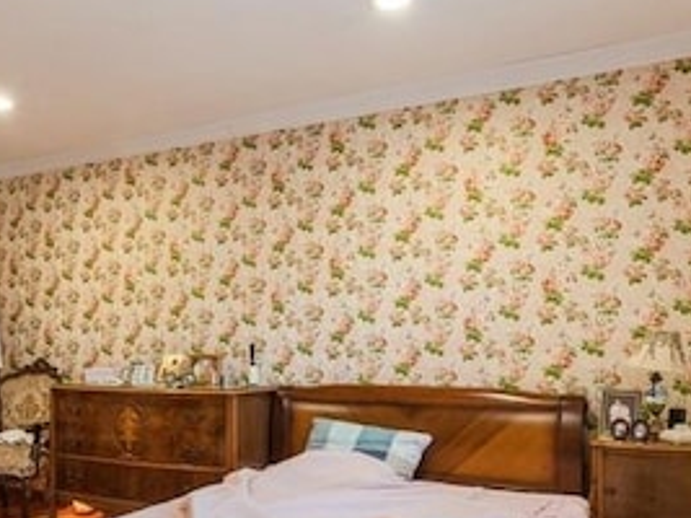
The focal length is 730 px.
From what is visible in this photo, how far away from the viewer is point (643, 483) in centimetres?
315

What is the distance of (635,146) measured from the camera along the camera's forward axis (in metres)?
3.71

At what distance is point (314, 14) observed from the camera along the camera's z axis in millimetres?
3159

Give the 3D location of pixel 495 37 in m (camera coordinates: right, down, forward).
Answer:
(0.62, -0.94, 3.53)

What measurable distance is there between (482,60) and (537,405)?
1638mm

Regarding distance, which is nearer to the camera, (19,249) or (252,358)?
(252,358)

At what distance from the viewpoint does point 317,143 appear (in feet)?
14.1

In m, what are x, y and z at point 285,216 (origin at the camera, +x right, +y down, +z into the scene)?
(-0.37, -0.23, 4.31)

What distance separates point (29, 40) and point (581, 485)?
316cm

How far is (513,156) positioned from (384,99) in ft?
2.47

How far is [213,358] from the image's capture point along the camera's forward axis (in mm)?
4249

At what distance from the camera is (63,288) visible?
192 inches

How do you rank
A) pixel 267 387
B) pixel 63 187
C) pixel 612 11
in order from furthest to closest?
pixel 63 187 → pixel 267 387 → pixel 612 11

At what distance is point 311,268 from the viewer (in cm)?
422

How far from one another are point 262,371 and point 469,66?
1.92 m

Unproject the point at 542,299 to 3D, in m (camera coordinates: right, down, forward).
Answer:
(0.92, 0.22, 3.76)

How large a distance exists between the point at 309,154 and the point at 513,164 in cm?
111

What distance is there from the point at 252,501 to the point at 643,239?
7.08 feet

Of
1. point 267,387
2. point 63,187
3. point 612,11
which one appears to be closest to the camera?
point 612,11

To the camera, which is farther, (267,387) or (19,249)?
(19,249)

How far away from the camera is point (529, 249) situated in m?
3.81

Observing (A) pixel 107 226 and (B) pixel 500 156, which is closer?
(B) pixel 500 156

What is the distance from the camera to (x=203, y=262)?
4469mm
